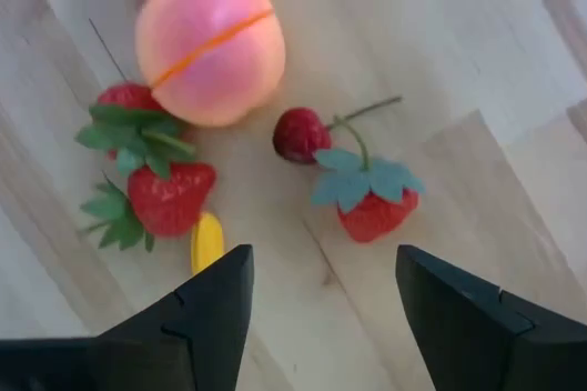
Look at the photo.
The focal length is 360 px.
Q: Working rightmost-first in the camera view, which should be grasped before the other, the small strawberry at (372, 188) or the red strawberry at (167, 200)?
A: the small strawberry
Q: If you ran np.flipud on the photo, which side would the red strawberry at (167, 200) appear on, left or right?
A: left
